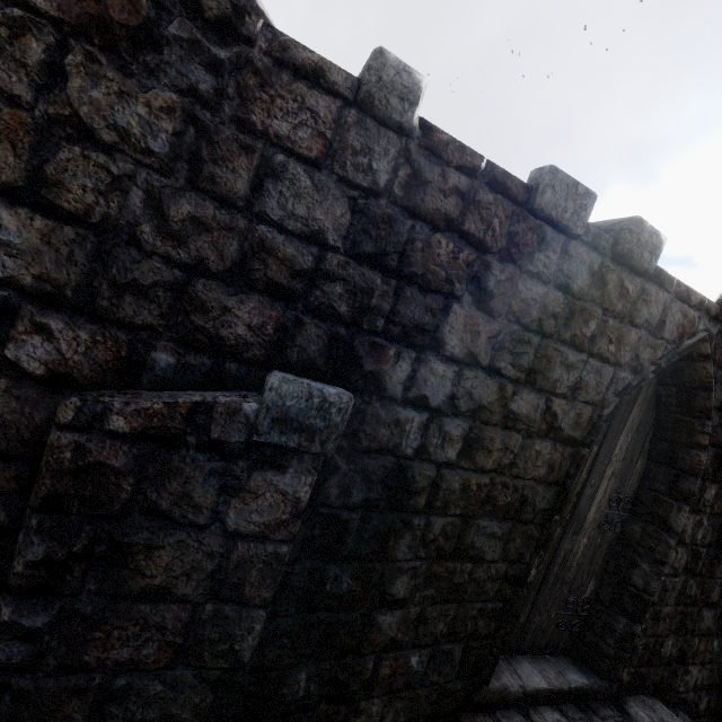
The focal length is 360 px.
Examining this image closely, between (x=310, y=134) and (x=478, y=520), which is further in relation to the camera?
(x=478, y=520)

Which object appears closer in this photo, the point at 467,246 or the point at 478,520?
the point at 467,246

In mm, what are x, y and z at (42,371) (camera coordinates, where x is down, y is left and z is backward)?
(55, 1643, -1861)

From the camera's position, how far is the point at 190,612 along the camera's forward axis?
81.7 inches

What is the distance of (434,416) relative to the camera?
278cm

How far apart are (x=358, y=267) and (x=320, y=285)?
0.88ft

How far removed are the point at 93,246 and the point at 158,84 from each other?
0.90 metres

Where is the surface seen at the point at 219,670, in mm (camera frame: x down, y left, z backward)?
(1888, 863, -2201)

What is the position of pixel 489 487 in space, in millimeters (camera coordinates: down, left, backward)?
(1104, -1114, -3141)

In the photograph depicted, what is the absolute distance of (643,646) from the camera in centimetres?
448

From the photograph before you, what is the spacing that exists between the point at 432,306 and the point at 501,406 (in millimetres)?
1095

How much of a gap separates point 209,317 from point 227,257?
358mm

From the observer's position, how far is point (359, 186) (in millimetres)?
2230

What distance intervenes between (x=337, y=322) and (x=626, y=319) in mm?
2758

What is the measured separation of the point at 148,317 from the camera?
1.99 metres

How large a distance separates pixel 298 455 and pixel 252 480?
0.29 meters

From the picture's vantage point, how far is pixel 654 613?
4.43 metres

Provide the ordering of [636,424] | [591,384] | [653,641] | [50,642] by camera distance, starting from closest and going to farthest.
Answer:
[50,642] → [591,384] → [636,424] → [653,641]

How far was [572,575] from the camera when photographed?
428 cm

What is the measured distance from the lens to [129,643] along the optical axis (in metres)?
1.99

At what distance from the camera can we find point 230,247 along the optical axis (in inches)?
81.4

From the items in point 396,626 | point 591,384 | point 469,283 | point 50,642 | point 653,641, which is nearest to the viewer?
point 50,642

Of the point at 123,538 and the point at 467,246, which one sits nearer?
the point at 123,538
